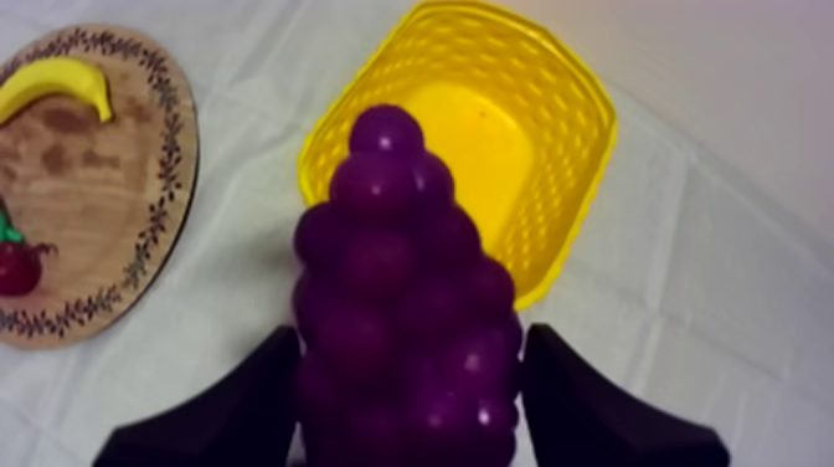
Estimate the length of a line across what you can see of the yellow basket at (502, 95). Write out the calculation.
Physical size ≈ 17.7 cm
Edge pixels: (355, 80), (591, 198)
Apparent size = √((591 - 355)² + (198 - 80)²) = 264 px
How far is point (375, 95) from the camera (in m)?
0.345
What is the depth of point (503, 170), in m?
0.417
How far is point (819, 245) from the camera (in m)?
0.493
